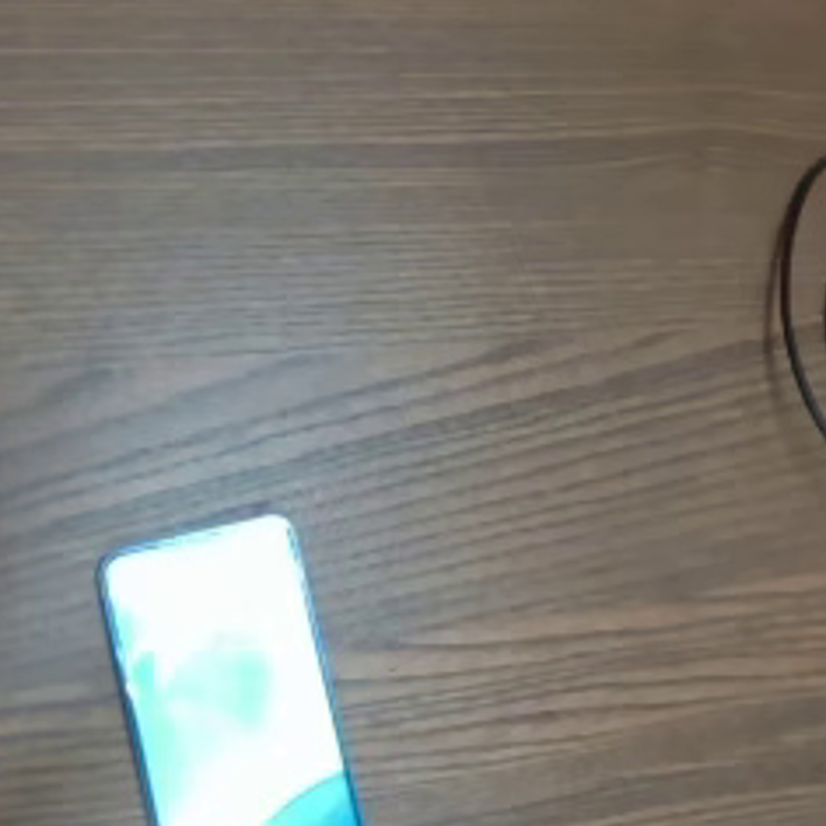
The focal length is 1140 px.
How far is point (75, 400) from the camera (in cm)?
44.3
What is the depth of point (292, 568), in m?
0.446
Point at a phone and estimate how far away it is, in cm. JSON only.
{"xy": [208, 607], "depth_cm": 43.4}
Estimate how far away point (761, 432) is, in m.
0.536
